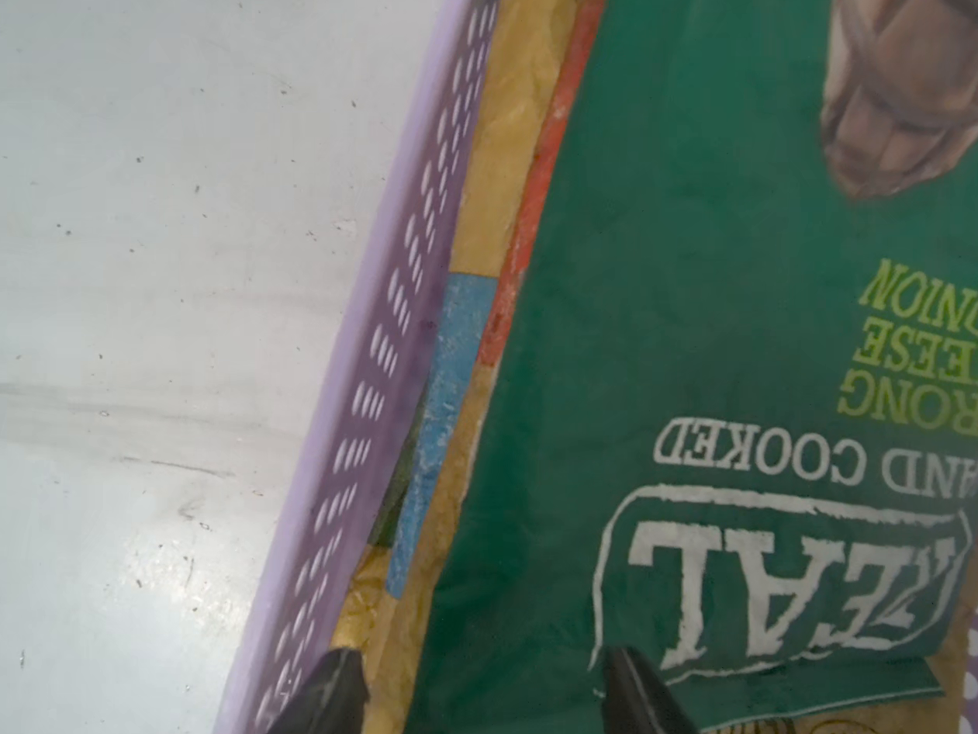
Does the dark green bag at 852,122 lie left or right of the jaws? right
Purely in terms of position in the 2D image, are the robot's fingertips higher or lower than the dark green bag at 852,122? lower
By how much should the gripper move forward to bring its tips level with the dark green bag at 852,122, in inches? about 2.4 in
